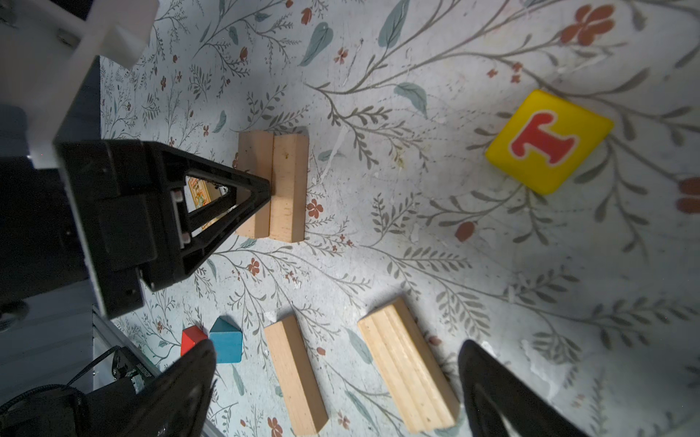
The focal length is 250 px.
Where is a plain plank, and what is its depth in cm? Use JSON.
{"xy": [296, 374], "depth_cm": 18.0}
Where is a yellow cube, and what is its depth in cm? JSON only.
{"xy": [549, 142], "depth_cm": 9.4}
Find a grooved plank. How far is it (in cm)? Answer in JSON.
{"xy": [407, 363], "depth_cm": 13.4}
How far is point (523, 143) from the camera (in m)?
0.10
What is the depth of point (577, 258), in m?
0.10
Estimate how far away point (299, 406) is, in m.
0.18
